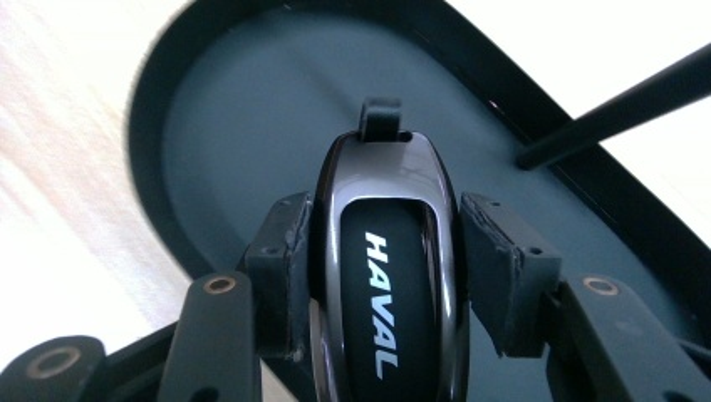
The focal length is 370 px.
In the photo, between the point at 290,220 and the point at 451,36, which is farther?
the point at 451,36

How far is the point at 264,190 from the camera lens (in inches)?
6.70

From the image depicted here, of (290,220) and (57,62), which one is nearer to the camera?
(290,220)

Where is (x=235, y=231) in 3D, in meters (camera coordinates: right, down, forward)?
(-0.055, 0.014, 0.167)

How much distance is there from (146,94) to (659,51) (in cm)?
25.9

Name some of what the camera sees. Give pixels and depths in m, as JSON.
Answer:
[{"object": "glossy black key fob", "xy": [389, 285], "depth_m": 0.082}]

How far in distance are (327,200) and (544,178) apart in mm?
132

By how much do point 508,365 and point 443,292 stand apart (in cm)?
10.6

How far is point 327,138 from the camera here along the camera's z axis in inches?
6.89

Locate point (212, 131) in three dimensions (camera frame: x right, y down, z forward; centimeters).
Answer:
(-6.8, -3.3, 17.4)

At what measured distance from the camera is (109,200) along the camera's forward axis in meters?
0.167

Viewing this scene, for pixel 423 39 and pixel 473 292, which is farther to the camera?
pixel 423 39

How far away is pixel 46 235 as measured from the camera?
16.4 centimetres

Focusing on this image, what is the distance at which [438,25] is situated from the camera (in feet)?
0.586

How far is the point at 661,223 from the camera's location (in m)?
0.151

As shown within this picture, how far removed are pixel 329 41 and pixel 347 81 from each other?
2.4 cm

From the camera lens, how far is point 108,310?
15.9 cm

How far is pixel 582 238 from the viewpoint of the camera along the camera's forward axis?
17.0 centimetres
